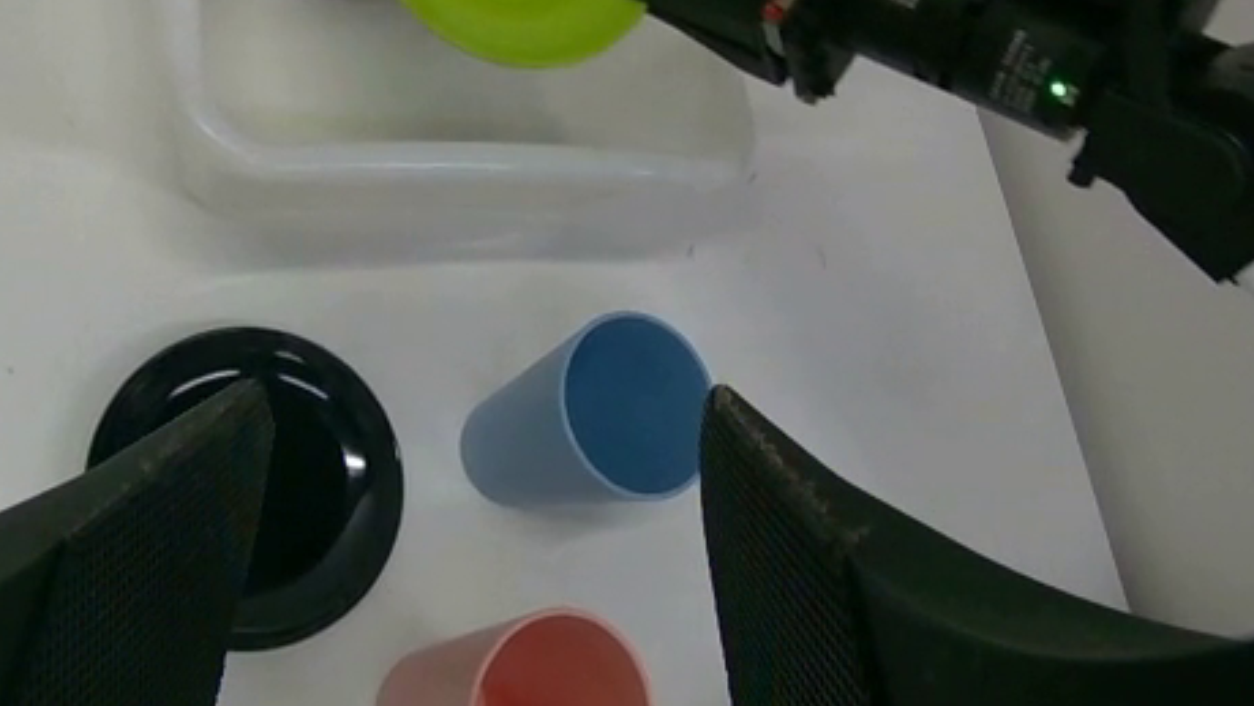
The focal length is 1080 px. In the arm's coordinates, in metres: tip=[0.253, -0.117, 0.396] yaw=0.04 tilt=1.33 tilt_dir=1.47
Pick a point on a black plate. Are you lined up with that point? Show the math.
Black plate: at (331, 513)
Where the gripper would land, going straight down: (64, 622)
Error right in the picture ≈ 0.111 m
Error up in the picture ≈ 0.057 m
Picture right, in the arm's axes = (cos(yaw), sin(yaw)) = (cos(0.04), sin(0.04)) = (0.999, 0.040)
Picture up, in the arm's axes = (-sin(yaw), cos(yaw)) = (-0.040, 0.999)
Move = error right × picture right + error up × picture up = 0.111 × (0.999, 0.040) + 0.057 × (-0.040, 0.999) = (0.109, 0.061) m
New position = tip + move = (0.253, -0.117) + (0.109, 0.061) = (0.362, -0.056) m
Length of the move = √(0.109² + 0.061²) = 0.125 m
Lined up (within 0.02 m)? 0.125 ≥ 0.02, so no
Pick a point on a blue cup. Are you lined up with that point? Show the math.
Blue cup: at (595, 421)
Where the gripper would land, going straight down: (64, 622)
Error right in the picture ≈ 0.232 m
Error up in the picture ≈ 0.109 m
Picture right, in the arm's axes = (cos(yaw), sin(yaw)) = (cos(0.04), sin(0.04)) = (0.999, 0.040)
Picture up, in the arm's axes = (-sin(yaw), cos(yaw)) = (-0.040, 0.999)
Move = error right × picture right + error up × picture up = 0.232 × (0.999, 0.040) + 0.109 × (-0.040, 0.999) = (0.227, 0.118) m
New position = tip + move = (0.253, -0.117) + (0.227, 0.118) = (0.480, 0.001) m
Length of the move = √(0.227² + 0.118²) = 0.256 m
Lined up (within 0.02 m)? 0.256 ≥ 0.02, so no
